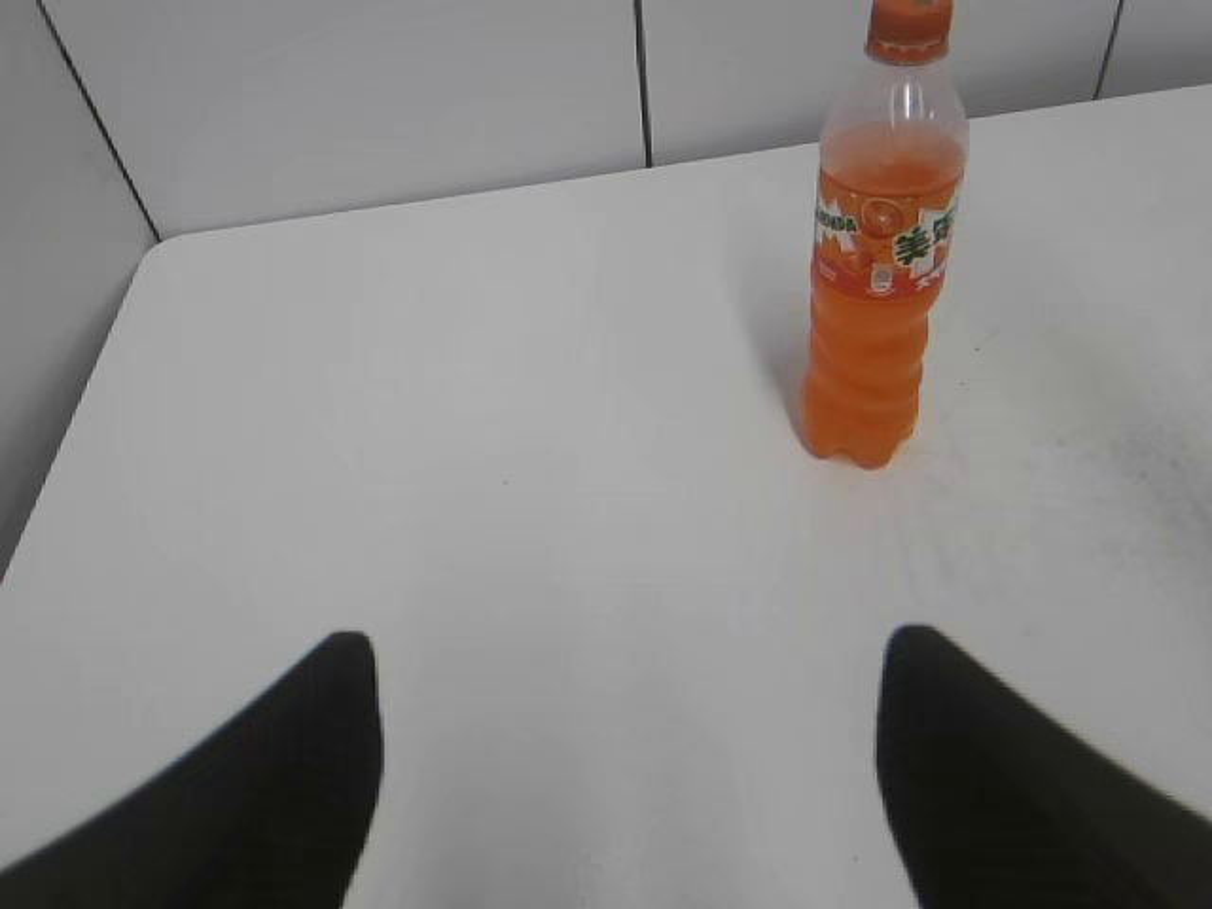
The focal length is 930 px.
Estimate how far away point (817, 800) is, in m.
0.386
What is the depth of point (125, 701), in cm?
45.1
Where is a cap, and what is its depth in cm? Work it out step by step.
Location: (909, 29)
Opposite edges: (868, 33), (949, 33)
Size in pixels = 949 - 868 = 81 px
Physical size ≈ 3.0 cm
Distance = focal length × physical size / size in pixels = 930 × 3.0 / 81 = 34.4 cm
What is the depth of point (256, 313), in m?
0.665
